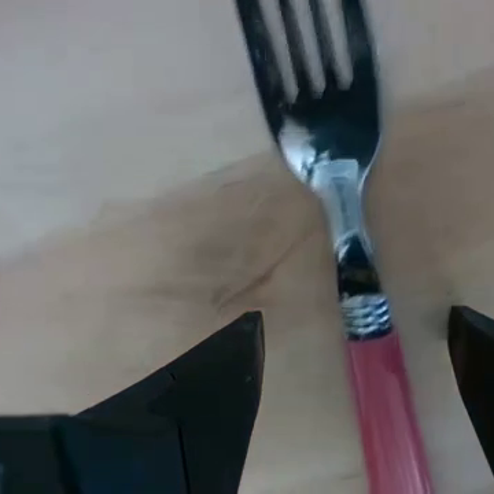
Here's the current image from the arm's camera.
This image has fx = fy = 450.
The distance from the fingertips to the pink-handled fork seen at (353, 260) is 0.02 m.
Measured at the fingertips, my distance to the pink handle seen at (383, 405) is 0.02 m.
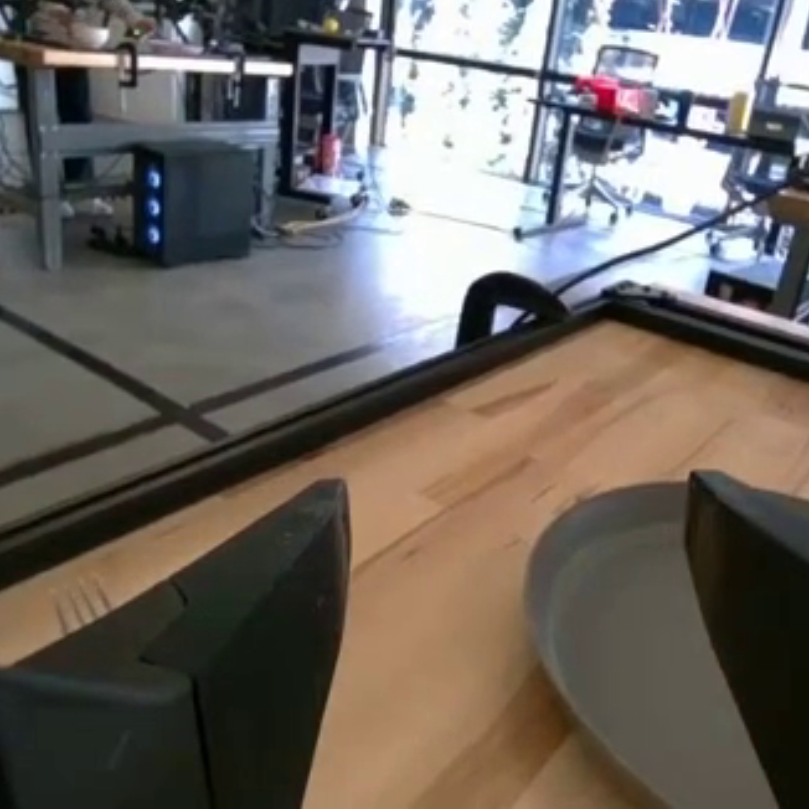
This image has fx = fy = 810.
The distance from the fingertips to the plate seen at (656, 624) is 0.31 m.
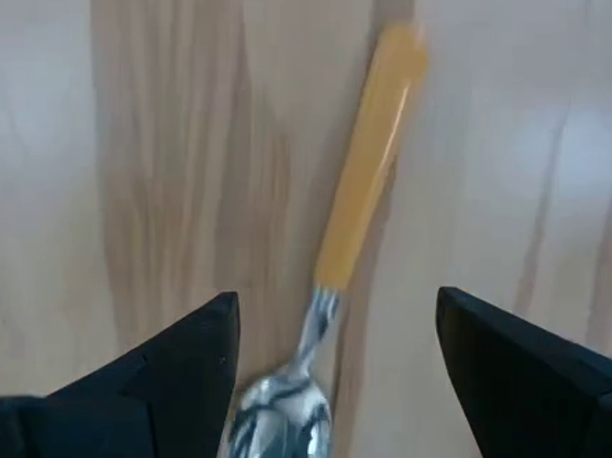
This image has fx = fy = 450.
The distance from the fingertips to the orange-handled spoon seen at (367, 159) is 0.08 m.
